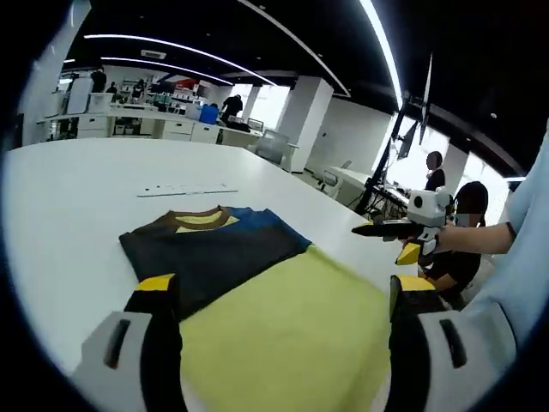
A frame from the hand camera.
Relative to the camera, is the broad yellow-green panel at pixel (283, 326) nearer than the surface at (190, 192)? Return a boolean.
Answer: true
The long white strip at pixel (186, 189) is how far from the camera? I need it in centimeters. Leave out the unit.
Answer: 41.1
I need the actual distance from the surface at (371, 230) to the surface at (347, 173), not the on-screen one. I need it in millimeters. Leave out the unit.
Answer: 2034
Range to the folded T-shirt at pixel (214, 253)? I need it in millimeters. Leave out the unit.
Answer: 258
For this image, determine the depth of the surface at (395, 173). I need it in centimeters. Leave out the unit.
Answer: 369.1
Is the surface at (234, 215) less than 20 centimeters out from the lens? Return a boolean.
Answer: false
